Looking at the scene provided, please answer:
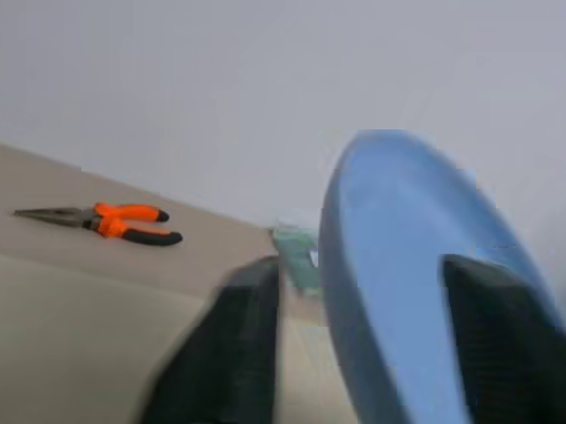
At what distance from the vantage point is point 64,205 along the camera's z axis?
1.625 ft

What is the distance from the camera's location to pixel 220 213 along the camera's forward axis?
64.1 cm

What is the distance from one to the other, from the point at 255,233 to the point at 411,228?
0.428m

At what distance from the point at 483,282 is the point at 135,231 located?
444 millimetres

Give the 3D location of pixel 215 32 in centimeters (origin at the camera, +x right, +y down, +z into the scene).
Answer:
(-7.1, -19.1, 53.1)

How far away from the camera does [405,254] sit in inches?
8.72

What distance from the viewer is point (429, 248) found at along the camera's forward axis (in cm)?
24.1

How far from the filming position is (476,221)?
28.5 centimetres

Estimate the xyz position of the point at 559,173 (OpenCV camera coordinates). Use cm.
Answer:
(47.9, -6.8, 81.2)

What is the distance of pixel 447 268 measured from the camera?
0.325 ft

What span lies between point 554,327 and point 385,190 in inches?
6.94

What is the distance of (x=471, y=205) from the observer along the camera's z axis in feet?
0.942

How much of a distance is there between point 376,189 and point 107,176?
41.4cm

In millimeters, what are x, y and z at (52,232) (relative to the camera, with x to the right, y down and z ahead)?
(-204, 18, 446)

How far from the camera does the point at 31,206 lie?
466mm

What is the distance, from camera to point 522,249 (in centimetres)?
29.1
